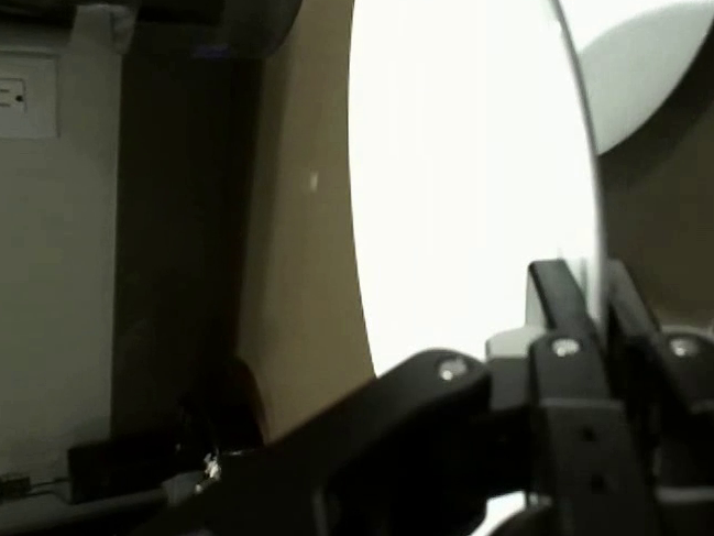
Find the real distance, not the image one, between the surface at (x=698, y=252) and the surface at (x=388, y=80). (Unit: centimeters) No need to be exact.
It comes to 13 cm.
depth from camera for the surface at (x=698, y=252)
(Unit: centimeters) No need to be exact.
Around 29 cm.
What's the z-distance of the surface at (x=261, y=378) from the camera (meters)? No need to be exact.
It's roughly 0.79 m from the lens.
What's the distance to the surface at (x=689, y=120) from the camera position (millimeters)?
Roughly 293 mm.
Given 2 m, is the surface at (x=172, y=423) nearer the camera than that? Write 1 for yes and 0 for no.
1
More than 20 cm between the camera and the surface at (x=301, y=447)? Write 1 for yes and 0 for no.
0
